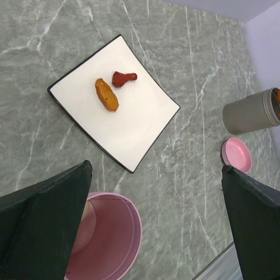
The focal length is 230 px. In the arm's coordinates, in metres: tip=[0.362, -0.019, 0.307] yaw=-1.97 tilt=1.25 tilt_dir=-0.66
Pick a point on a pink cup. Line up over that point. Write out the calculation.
Pink cup: at (105, 235)
Where the gripper would land: (51, 190)
Offset right in the image ≈ 0.078 m
Offset up in the image ≈ -0.069 m
Image right, in the arm's axes = (cos(yaw), sin(yaw)) = (cos(-1.97), sin(-1.97)) = (-0.389, -0.921)
Image up, in the arm's axes = (-sin(yaw), cos(yaw)) = (0.921, -0.389)
Move = offset right × image right + offset up × image up = 0.078 × (-0.389, -0.921) + (-0.069) × (0.921, -0.389) = (-0.094, -0.045) m
Target = tip + move = (0.362, -0.019) + (-0.094, -0.045) = (0.268, -0.064) m
Length of the move = √((-0.094)² + (-0.045)²) = 0.104 m
Already lined up (within 0.02 m)? 0.104 ≥ 0.02, so no
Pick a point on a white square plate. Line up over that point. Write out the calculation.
White square plate: at (136, 131)
Where the gripper would land: (51, 190)
Offset right in the image ≈ 0.148 m
Offset up in the image ≈ 0.131 m
Image right, in the arm's axes = (cos(yaw), sin(yaw)) = (cos(-1.97), sin(-1.97)) = (-0.389, -0.921)
Image up, in the arm's axes = (-sin(yaw), cos(yaw)) = (0.921, -0.389)
Move = offset right × image right + offset up × image up = 0.148 × (-0.389, -0.921) + 0.131 × (0.921, -0.389) = (0.063, -0.187) m
Target = tip + move = (0.362, -0.019) + (0.063, -0.187) = (0.425, -0.206) m
Length of the move = √(0.063² + (-0.187)²) = 0.197 m
Already lined up (within 0.02 m)? 0.197 ≥ 0.02, so no
